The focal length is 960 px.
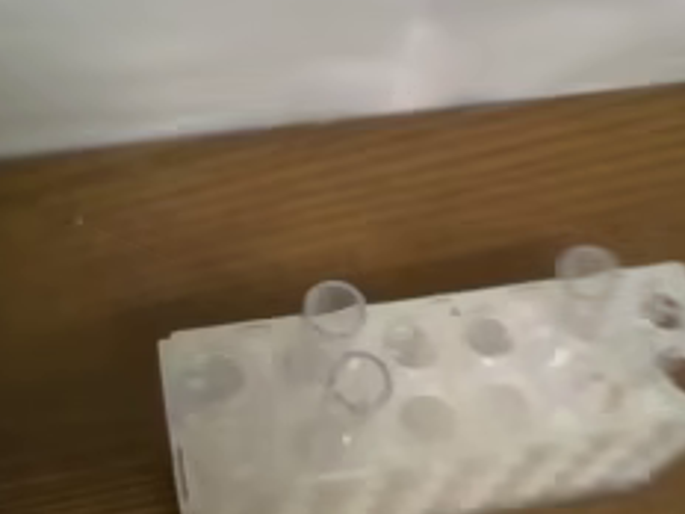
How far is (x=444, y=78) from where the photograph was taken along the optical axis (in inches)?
17.56

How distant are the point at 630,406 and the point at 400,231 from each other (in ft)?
0.499

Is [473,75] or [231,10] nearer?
[231,10]

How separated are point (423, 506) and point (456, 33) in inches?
8.08

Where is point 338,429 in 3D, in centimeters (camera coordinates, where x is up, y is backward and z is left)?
(-5.1, -28.1, 0.1)

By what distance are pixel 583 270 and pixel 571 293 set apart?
0.45 inches

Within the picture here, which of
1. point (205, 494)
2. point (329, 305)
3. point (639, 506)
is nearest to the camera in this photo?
point (205, 494)

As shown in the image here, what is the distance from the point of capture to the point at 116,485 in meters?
0.354

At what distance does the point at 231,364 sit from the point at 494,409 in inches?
3.18

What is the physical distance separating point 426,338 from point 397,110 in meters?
0.186

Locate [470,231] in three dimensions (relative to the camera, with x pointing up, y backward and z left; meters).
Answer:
(0.011, -0.429, -0.057)

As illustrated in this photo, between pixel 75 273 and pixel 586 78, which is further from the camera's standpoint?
pixel 586 78

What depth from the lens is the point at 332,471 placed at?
0.277 m

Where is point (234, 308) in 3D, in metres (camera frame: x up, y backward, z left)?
(-0.022, -0.396, 0.044)

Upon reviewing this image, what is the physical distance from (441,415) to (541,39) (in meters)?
0.217

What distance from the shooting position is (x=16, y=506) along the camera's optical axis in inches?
13.59

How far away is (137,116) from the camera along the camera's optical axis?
41.9 centimetres

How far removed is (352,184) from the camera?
1.423 ft

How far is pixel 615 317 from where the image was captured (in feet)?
1.013

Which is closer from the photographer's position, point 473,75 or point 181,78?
point 181,78

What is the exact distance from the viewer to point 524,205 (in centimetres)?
44.0

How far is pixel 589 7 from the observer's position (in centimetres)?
42.5

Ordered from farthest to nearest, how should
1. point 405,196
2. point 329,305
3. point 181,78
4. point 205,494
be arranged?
point 405,196
point 181,78
point 329,305
point 205,494
